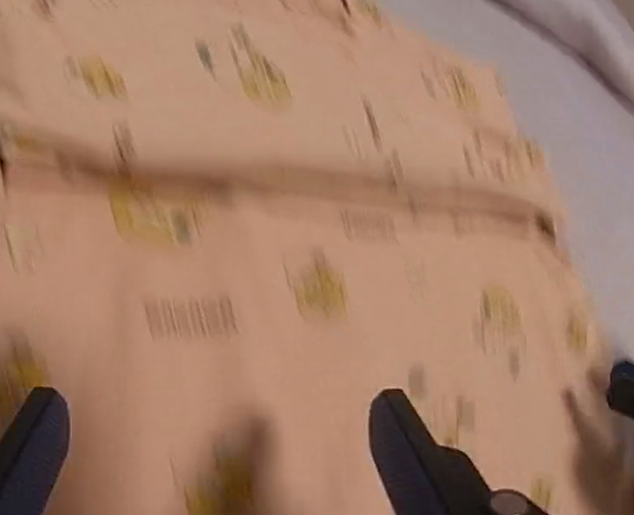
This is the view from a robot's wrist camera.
Which one's nearer, pixel (599, 9) or pixel (271, 406)?
Pixel (271, 406), it seems.

What's the camera's distance to pixel (207, 342)?
Looks like 6.8 inches.

Taking pixel (32, 483) as the closer one, how much farther is pixel (101, 194)?
It's 3.7 inches farther away.

Estimate the camera's range to pixel (448, 128).
Roughly 13.0 inches.

Depth estimate for pixel (194, 375), please.
Maybe 6.5 inches.

Between pixel (271, 406) and pixel (599, 9), how far is it?
Straight line: 29.2 inches.

